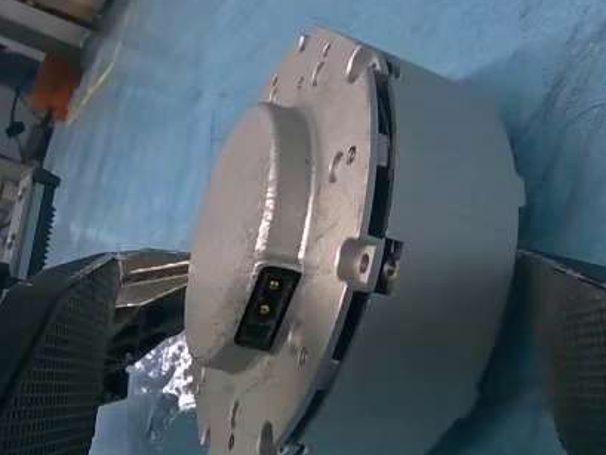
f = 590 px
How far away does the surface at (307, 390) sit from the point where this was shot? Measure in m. 0.091
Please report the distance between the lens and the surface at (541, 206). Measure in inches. 4.8
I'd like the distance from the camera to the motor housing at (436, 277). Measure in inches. 3.7
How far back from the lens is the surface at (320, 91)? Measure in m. 0.113
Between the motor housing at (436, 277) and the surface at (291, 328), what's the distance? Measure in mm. 25
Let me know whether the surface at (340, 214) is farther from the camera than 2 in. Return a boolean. true
